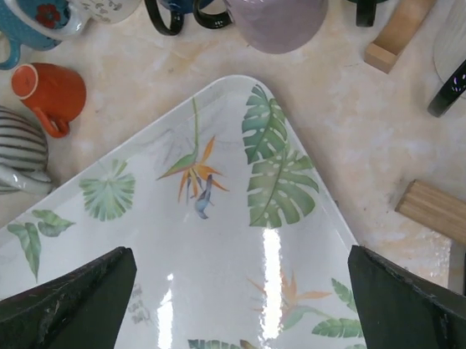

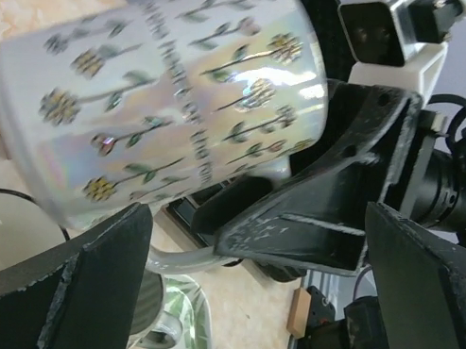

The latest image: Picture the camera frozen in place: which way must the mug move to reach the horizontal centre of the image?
Right

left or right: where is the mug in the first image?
Left

